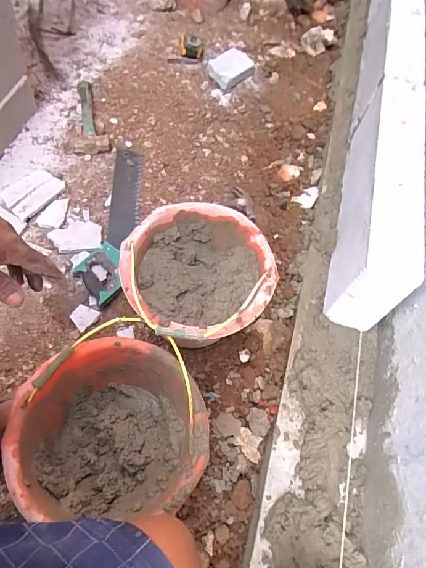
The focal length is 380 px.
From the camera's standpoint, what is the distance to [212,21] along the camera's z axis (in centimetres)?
166.6

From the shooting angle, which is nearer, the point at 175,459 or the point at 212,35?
the point at 175,459

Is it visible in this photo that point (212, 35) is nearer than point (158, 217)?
No

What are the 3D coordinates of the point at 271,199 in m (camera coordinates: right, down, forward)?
(0.159, -0.225, 1.137)

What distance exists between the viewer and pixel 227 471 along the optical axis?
2.291 ft

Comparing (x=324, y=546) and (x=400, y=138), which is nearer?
(x=324, y=546)

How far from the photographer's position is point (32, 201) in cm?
101.3

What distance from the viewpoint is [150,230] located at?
0.78 meters

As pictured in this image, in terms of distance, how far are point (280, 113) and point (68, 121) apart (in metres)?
0.73

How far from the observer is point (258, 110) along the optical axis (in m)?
1.41

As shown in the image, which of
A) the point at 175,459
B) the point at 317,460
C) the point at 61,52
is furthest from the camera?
the point at 61,52

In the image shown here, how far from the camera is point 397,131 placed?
0.96 metres

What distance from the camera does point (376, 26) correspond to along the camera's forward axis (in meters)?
1.51

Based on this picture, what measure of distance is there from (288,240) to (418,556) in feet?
2.41

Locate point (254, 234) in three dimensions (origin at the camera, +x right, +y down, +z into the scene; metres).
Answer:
(0.078, -0.090, 0.790)

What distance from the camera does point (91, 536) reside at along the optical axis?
1.170ft

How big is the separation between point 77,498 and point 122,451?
9.9cm

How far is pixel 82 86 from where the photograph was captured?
4.314ft

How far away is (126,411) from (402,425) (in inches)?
18.50

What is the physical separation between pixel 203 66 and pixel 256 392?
4.020ft

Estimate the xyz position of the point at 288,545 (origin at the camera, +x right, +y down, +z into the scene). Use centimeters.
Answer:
(12.8, 44.8, 60.8)

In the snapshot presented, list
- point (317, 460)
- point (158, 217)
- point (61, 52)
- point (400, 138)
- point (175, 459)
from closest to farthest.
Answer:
point (175, 459), point (317, 460), point (158, 217), point (400, 138), point (61, 52)

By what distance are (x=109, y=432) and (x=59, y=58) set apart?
1.42m
